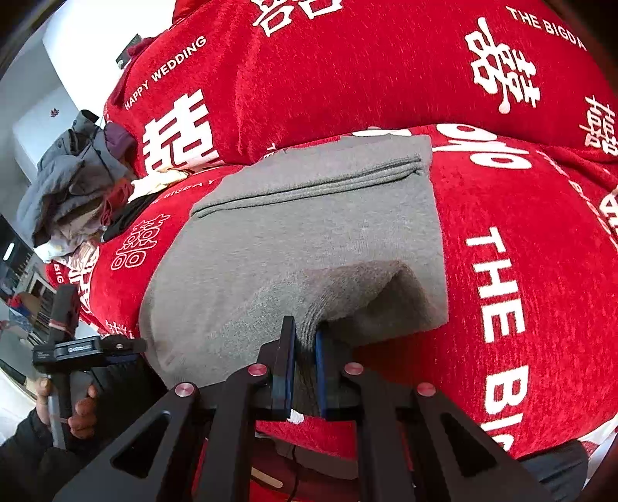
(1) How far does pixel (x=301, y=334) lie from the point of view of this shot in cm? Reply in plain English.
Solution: I'd estimate 10.6 centimetres.
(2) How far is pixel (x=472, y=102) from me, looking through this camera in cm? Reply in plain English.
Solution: Approximately 28.2 centimetres.
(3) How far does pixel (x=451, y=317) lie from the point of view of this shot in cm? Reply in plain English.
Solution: The camera is 14.9 centimetres from pixel (x=451, y=317).
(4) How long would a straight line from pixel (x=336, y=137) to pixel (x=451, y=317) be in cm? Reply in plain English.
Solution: My estimate is 43.7 centimetres.
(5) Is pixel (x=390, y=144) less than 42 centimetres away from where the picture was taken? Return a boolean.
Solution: true
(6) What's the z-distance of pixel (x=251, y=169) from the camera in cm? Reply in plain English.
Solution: I'd estimate 46.1 centimetres.
